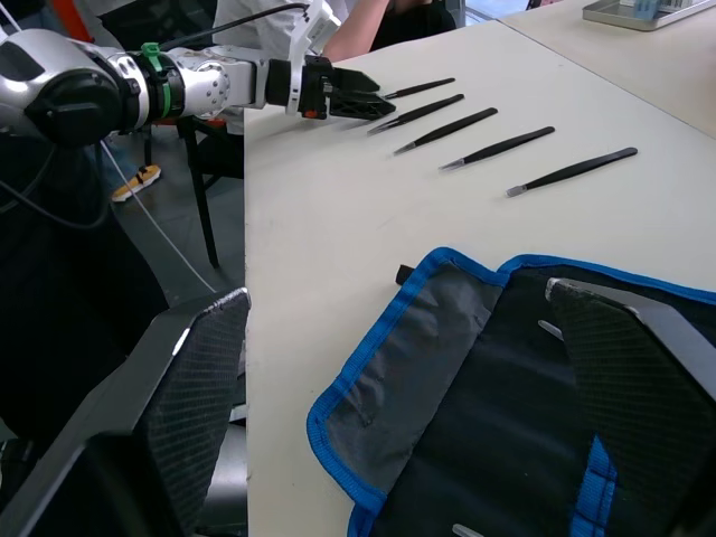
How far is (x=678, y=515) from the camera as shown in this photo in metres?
0.063

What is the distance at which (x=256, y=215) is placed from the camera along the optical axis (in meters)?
0.395

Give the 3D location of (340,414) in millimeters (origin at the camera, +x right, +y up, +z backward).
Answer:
(-9, -75, -222)

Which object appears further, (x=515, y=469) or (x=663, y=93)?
(x=663, y=93)

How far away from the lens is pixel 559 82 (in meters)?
0.451

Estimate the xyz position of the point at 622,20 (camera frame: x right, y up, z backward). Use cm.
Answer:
(31.5, 29.2, -51.1)

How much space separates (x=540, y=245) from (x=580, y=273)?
40 millimetres

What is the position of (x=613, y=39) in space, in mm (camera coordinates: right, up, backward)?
(298, 264, -500)

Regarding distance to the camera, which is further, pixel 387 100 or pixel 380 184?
pixel 387 100

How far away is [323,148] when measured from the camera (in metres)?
0.460

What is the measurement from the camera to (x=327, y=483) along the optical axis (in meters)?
0.205

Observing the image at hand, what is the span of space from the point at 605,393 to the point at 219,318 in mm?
74

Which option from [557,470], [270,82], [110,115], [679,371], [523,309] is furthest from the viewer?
[270,82]

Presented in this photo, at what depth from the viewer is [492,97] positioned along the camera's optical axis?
46.0 cm

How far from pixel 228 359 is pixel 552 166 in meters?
0.333

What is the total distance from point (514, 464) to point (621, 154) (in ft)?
0.866

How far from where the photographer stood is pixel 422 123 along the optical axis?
45.3 centimetres

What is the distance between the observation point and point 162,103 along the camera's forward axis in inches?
15.55

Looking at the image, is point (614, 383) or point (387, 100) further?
point (387, 100)

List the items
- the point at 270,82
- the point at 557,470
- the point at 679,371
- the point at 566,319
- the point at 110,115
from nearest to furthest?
the point at 679,371
the point at 566,319
the point at 557,470
the point at 110,115
the point at 270,82

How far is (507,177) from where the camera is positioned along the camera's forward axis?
1.151 ft

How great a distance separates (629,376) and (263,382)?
216 millimetres

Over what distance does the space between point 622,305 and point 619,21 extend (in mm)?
598
